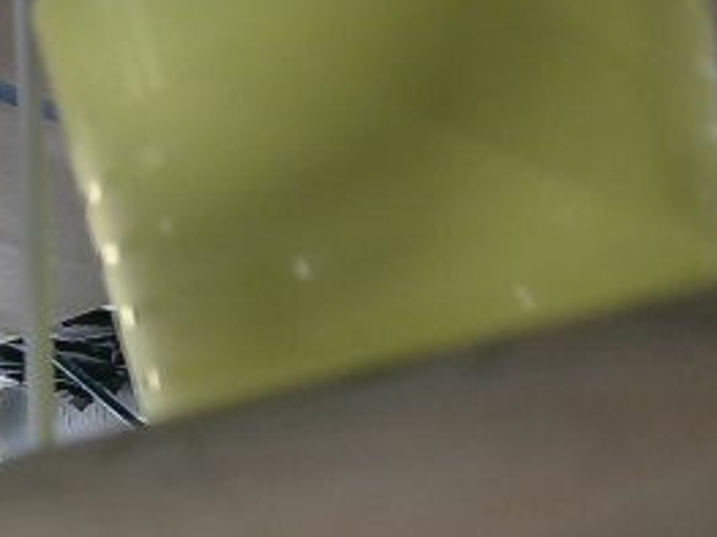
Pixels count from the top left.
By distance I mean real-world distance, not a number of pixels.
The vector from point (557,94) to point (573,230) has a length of 1.3 centimeters.
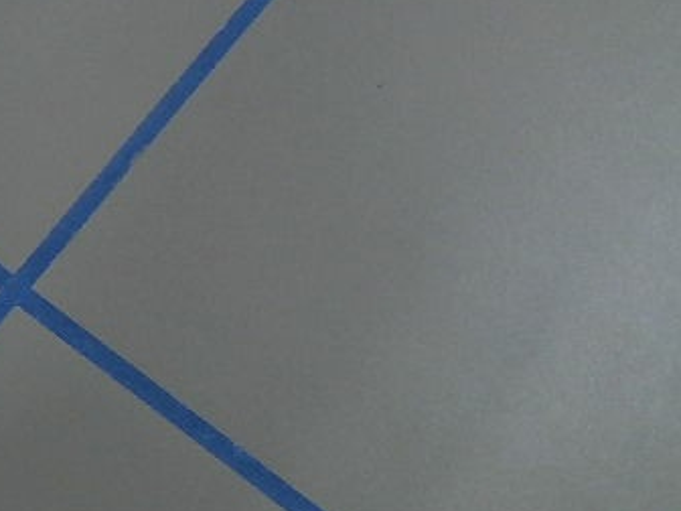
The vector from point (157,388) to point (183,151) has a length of 11.4 centimeters.
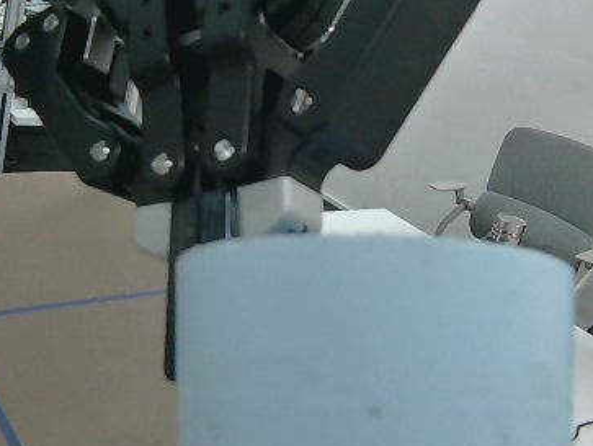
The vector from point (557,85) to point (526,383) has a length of 285.4 centimeters.
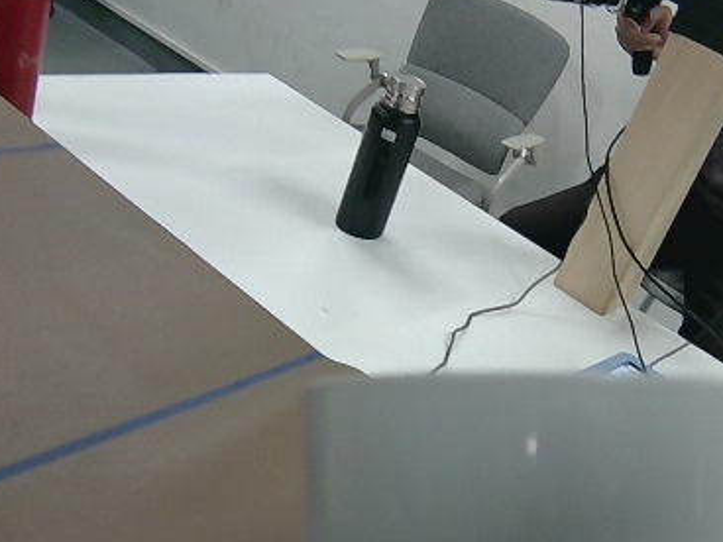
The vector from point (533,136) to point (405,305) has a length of 135.2 centimeters.
